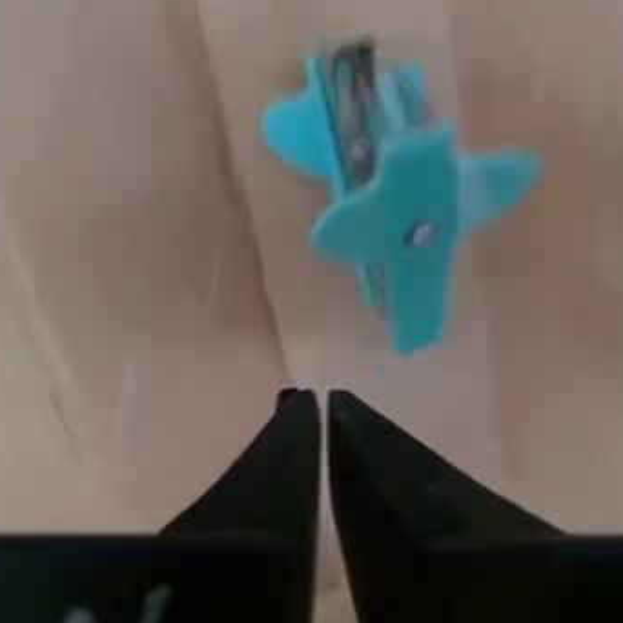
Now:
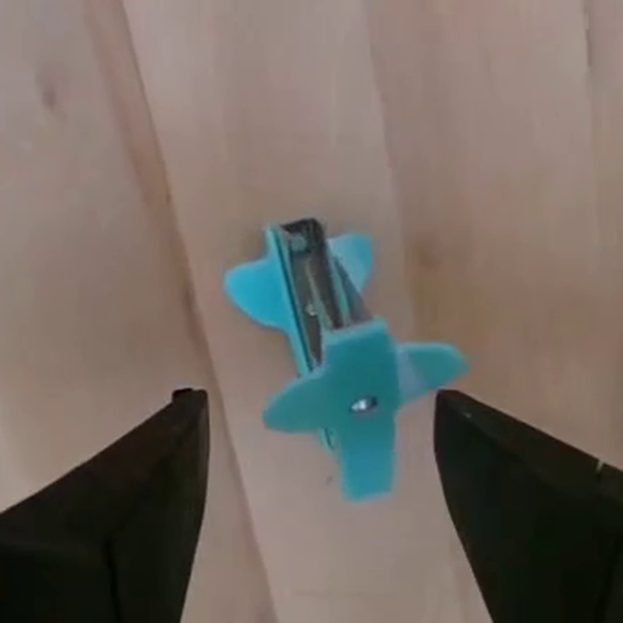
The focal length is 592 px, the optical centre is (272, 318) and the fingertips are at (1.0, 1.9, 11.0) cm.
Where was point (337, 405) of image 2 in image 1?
[390, 232]
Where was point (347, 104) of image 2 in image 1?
out of view
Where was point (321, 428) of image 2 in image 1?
[364, 272]
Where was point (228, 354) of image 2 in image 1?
[267, 211]
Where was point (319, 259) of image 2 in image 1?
[367, 82]
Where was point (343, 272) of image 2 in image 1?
[402, 80]
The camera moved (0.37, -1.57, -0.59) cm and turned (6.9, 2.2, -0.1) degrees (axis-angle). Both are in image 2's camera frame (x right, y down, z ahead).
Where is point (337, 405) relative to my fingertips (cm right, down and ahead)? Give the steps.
Match in image 1: (390, 232)
Lens distortion: small
With the camera's turn undone = (390, 232) rotated by (-6.9, -2.2, 0.1) degrees = (366, 304)
Shift in y = 304 - 405 = -101 px
Pixels from centre = 304 - 318 = -14 px
Depth = (focal length · move down - pixels from centre · move ahead) / shift = (592 · (-1.57) - (-14) · (-0.59)) / (-101) = (-929.44 - 8.26) / (-101) = -937.7 / (-101) = 9.3 cm
Right of the camera = (x - centre x) · depth / focal length = (337 - 272) · 9.3 / 592 = 1.0 cm
Down from the camera = (y - centre y) · depth / focal length = (405 - 318) · 9.3 / 592 = 1.4 cm
From the fingertips = (right, down, depth) - fingertips = (1.0, 1.4, 9.3) - (1.0, 1.9, 11.0) = (0.0, -0.5, -1.7) cm
Between the fingers? maybe
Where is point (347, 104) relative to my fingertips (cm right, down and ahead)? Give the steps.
Match in image 1: out of view, so can't triangulate
Depth ≈ 12.4 cm
Right of the camera = (x - centre x) · depth / focal length = (347 - 272) · 12.4 / 592 = 1.6 cm
Down from the camera = (y - centre y) · depth / focal length = (104 - 318) · 12.4 / 592 = -4.5 cm
From the fingertips = (right, down, depth) - fingertips = (1.6, -4.5, 12.4) - (1.0, 1.9, 11.0) = (0.6, -6.4, 1.4) cm
Between the fingers? no
